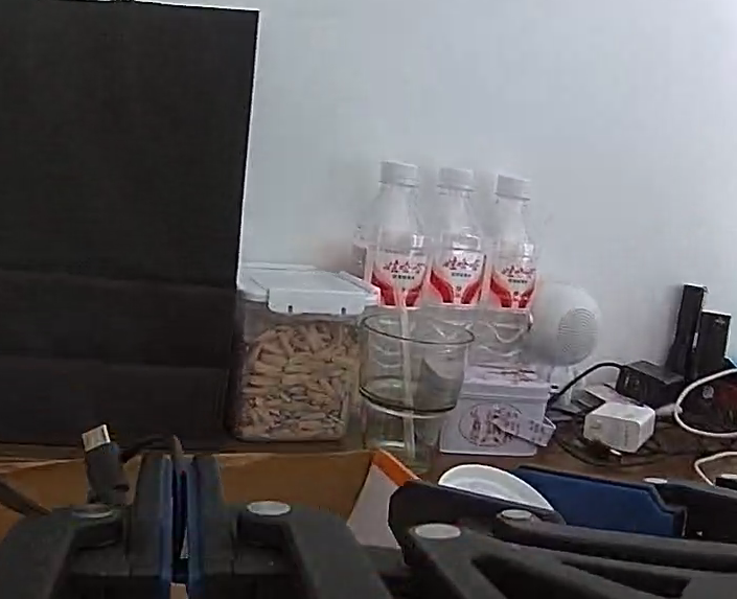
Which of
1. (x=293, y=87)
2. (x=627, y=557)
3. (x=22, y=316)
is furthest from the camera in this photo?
(x=293, y=87)

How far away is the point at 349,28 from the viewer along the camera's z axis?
666mm

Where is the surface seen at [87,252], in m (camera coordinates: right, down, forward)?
(-0.194, -0.033, 0.517)

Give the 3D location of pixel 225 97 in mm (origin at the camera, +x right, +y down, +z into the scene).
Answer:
(-97, -141, 525)

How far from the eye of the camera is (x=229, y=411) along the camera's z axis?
603mm

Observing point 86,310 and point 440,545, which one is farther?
point 86,310

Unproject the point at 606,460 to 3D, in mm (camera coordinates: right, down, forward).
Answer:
(214, 138, 657)

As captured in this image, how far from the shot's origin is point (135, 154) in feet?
1.694

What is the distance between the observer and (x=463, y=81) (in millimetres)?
718

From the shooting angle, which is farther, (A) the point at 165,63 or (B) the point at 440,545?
(A) the point at 165,63

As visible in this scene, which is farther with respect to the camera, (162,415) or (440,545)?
(162,415)

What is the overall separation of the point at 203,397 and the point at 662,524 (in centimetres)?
42.0

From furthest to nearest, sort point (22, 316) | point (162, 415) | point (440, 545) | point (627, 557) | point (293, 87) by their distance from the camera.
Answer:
point (293, 87) > point (162, 415) > point (22, 316) > point (627, 557) > point (440, 545)

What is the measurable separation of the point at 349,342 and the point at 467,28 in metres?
0.325

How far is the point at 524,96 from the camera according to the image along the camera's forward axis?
74.6 centimetres

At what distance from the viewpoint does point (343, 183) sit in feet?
2.274

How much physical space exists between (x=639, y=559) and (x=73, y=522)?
0.100 m

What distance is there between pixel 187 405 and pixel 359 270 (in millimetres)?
201

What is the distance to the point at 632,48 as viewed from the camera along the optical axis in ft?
2.586

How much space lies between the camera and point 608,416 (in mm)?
695

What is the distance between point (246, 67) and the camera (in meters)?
0.524

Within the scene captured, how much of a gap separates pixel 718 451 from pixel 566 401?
0.170 metres

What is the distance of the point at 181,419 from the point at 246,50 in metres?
0.272
